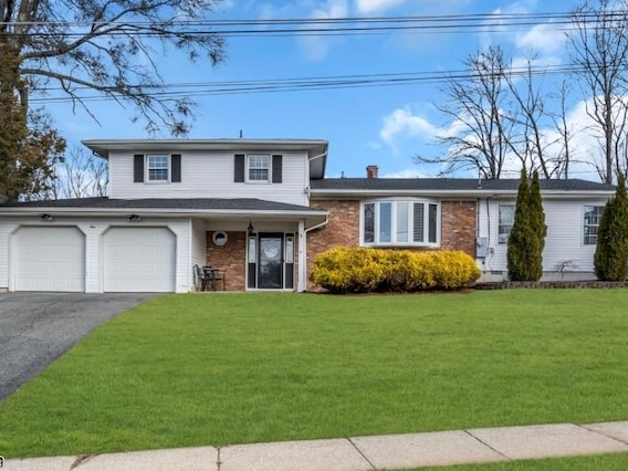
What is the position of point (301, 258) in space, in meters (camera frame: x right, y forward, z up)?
(-0.41, 18.40, -0.72)

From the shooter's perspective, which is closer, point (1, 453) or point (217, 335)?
point (1, 453)

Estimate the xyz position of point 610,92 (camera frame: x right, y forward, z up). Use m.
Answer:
(15.59, 30.90, 7.52)

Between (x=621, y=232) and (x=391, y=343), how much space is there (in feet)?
41.4

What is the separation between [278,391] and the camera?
618 cm

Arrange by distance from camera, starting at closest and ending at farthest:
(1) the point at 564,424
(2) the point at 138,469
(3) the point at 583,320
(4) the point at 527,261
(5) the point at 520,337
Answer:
(2) the point at 138,469 → (1) the point at 564,424 → (5) the point at 520,337 → (3) the point at 583,320 → (4) the point at 527,261

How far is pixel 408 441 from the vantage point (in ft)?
15.7

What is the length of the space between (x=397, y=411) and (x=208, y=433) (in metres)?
1.80

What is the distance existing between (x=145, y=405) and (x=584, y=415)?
4212mm

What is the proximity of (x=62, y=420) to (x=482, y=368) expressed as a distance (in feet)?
15.6

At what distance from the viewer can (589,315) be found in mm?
11208

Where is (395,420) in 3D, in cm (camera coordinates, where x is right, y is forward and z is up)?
(74, 529, -168)

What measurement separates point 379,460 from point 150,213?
14003 millimetres

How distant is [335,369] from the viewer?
711cm

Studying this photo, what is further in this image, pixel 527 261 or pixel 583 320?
pixel 527 261

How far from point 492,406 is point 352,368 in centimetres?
193

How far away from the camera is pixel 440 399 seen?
594cm

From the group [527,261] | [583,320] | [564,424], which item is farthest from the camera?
[527,261]

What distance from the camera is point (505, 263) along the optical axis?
2017 centimetres

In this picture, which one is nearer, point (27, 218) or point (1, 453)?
point (1, 453)

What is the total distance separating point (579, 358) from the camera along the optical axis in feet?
25.0

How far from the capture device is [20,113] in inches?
759

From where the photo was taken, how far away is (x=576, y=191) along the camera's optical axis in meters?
19.7
